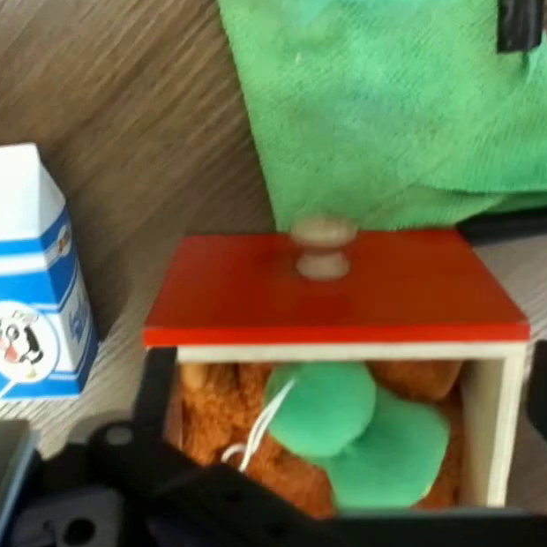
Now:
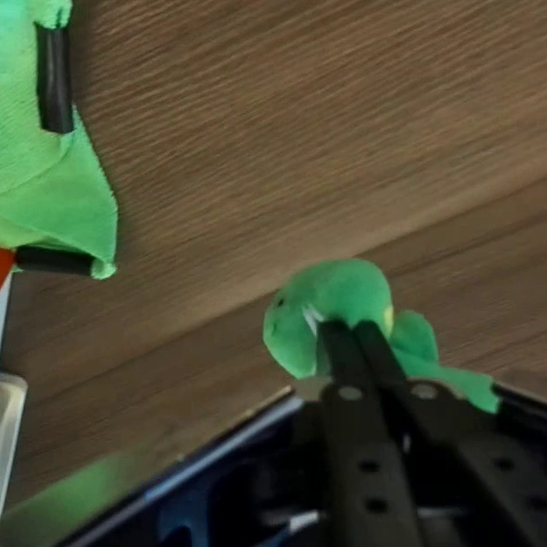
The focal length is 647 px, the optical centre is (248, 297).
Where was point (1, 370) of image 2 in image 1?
hidden
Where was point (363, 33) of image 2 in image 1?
out of view
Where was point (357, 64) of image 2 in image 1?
out of view
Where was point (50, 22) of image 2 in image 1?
out of view
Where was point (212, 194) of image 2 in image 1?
out of view
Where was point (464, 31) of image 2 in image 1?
out of view
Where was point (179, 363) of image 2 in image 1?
out of view
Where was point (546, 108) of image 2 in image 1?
out of view
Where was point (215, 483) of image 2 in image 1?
on the gripper
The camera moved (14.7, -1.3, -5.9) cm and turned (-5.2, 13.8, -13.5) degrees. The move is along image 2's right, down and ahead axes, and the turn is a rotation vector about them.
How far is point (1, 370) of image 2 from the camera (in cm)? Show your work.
Same point in image 1: hidden, so can't triangulate
Depth by eye ≈ 38.7 cm
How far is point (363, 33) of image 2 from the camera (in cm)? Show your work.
Same point in image 1: out of view, so can't triangulate
Depth by eye ≈ 28.1 cm
